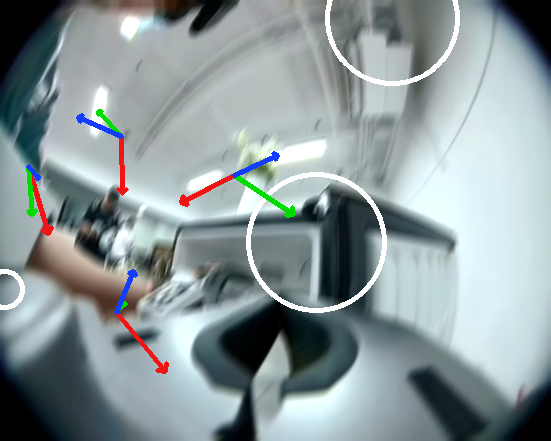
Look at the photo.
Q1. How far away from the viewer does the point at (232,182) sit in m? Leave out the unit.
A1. 3.68

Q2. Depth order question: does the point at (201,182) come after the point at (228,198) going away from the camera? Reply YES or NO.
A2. NO

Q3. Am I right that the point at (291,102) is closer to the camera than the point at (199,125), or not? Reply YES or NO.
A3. YES

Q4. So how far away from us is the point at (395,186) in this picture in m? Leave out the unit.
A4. 2.08

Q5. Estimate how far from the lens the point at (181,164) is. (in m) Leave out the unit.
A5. 3.14

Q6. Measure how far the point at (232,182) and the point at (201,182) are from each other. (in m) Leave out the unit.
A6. 0.88

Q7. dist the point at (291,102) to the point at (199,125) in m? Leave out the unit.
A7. 1.80

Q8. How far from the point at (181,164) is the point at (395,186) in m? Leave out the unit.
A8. 5.04

